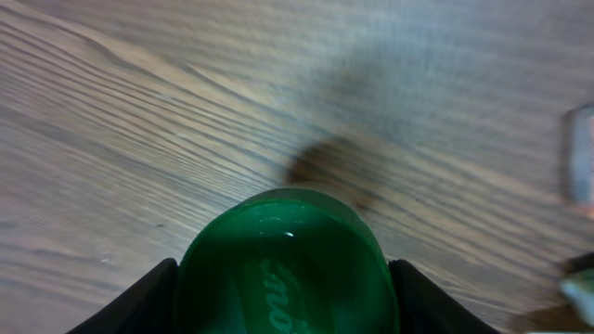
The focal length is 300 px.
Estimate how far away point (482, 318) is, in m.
0.062
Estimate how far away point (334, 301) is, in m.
0.080
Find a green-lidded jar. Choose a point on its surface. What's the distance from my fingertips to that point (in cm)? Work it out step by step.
Where the fingertips would meet: pixel (293, 276), depth ≈ 9.5 cm
Green-lidded jar: pixel (285, 274), depth ≈ 8.2 cm
Ahead = object depth − fingertip depth = 8.2 − 9.5 = -1.3 cm
Right of the fingertips ≈ -0.2 cm
Down from the fingertips ≈ -0.5 cm
Distance = √(ahead² + right² + down²) = √((-1.3)² + (-0.2)² + (-0.5)²) = 1.4 cm
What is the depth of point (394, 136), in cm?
17.4
